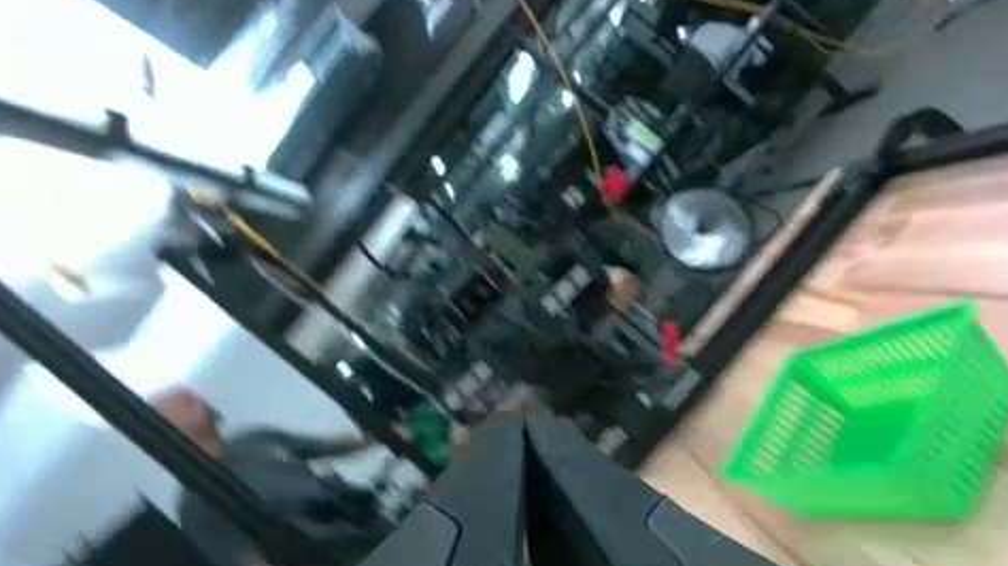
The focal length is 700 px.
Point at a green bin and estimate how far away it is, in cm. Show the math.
Pixel: (883, 418)
Edges: (871, 330), (871, 515)
Apparent span = 515 − 330 = 185 px
True span ≈ 11.4 cm
Depth = focal length × true span ÷ apparent span = 700 × 11.4 ÷ 185 = 43.1 cm
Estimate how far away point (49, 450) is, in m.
3.17
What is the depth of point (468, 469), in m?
0.08
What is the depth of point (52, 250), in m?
2.98
